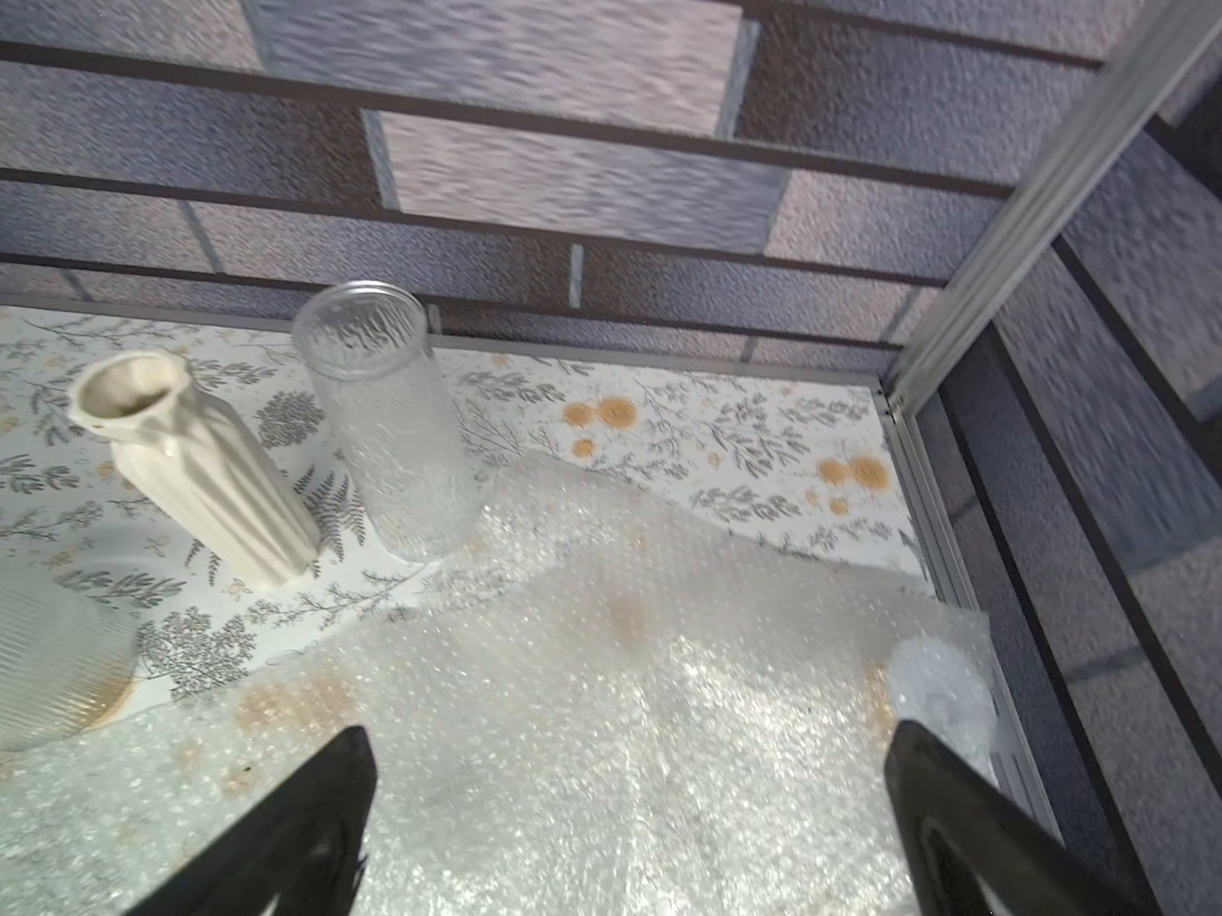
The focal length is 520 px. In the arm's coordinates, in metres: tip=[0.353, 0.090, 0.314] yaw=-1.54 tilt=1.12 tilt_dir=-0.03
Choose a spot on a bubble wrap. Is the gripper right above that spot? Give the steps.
Bubble wrap: at (599, 752)
Spot straight below the gripper: (571, 845)
Gap right in the picture ~ 0.017 m
Gap up in the picture ~ 0.051 m
Picture right, in the arm's axes = (cos(yaw), sin(yaw)) = (cos(-1.54), sin(-1.54)) = (0.031, -1.000)
Picture up, in the arm's axes = (-sin(yaw), cos(yaw)) = (1.000, 0.031)
Move = gap right * picture right + gap up * picture up = 0.017 * (0.031, -1.000) + 0.051 * (1.000, 0.031) = (0.052, -0.015) m
Goal = tip + move = (0.353, 0.090) + (0.052, -0.015) = (0.405, 0.075) m
Length of the move = sqrt(0.052**2 + (-0.015)**2) = 0.054 m
Lined up (within 0.02 m)? 0.054 >= 0.02, so no
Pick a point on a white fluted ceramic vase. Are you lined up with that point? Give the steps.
White fluted ceramic vase: at (197, 471)
Spot straight below the gripper: (571, 845)
Gap right in the picture ~ -0.224 m
Gap up in the picture ~ 0.151 m
Picture right, in the arm's axes = (cos(yaw), sin(yaw)) = (cos(-1.54), sin(-1.54)) = (0.031, -1.000)
Picture up, in the arm's axes = (-sin(yaw), cos(yaw)) = (1.000, 0.031)
Move = gap right * picture right + gap up * picture up = -0.224 * (0.031, -1.000) + 0.151 * (1.000, 0.031) = (0.144, 0.229) m
Goal = tip + move = (0.353, 0.090) + (0.144, 0.229) = (0.497, 0.319) m
Length of the move = sqrt(0.144**2 + 0.229**2) = 0.271 m
Lined up (within 0.02 m)? 0.271 >= 0.02, so no
